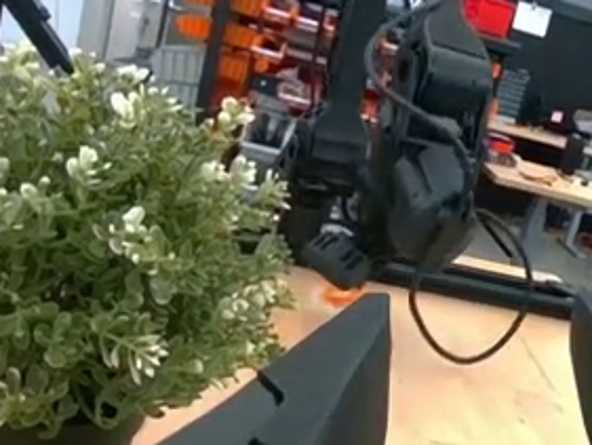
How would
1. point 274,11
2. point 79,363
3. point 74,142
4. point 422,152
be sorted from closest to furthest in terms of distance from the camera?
point 79,363 → point 74,142 → point 422,152 → point 274,11

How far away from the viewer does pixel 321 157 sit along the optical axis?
71.2cm

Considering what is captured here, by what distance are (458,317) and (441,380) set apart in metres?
0.155

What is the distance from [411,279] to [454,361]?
6.78 inches

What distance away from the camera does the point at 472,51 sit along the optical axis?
52.8 centimetres

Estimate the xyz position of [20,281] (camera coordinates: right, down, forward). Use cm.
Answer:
(-7.1, 1.5, 19.4)

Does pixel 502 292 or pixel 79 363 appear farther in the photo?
pixel 502 292

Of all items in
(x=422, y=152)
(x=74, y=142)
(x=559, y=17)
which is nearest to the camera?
(x=74, y=142)

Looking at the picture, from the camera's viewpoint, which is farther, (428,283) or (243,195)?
(428,283)

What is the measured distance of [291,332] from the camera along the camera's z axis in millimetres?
592

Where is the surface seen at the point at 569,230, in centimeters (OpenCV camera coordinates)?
(139.4, 4.6, 329.3)

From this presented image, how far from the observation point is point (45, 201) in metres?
0.191

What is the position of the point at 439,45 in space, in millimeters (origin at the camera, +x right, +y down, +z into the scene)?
(112, -137, 515)

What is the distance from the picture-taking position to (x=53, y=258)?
196mm

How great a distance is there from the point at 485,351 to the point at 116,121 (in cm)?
50.6

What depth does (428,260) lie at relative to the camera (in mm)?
546

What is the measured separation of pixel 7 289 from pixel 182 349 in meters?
0.047

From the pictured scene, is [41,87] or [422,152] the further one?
[422,152]

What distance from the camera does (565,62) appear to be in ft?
14.912

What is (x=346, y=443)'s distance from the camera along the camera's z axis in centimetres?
7.3

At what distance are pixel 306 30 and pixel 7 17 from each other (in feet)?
6.330

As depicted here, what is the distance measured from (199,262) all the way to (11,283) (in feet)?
0.158

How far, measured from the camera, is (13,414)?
18.4 centimetres
